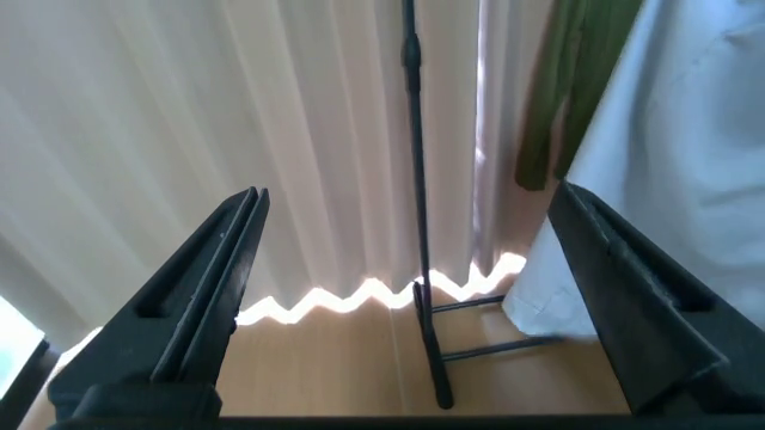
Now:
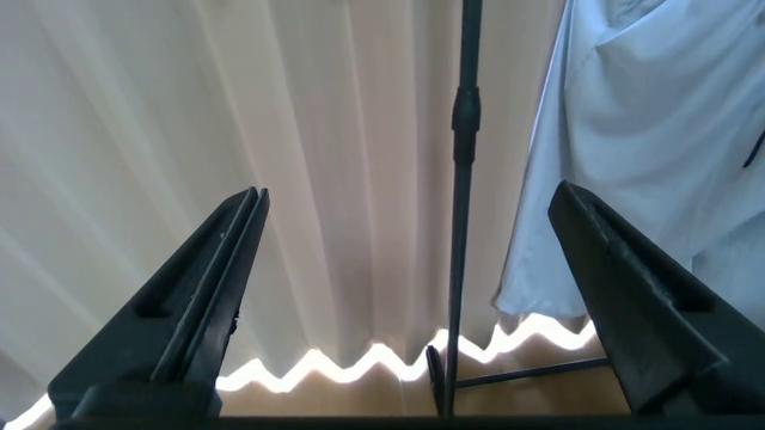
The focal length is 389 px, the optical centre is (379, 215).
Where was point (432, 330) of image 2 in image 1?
[415, 264]
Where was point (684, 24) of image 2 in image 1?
out of view
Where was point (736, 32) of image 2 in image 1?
out of view
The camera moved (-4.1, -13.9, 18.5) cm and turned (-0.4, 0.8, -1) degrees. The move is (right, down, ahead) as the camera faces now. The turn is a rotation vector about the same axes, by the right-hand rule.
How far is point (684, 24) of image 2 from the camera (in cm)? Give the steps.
In image 1: out of view, so can't triangulate
Estimated depth ≈ 39.7 cm
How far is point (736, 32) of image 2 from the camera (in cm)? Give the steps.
In image 1: out of view, so can't triangulate
Estimated depth ≈ 39.3 cm
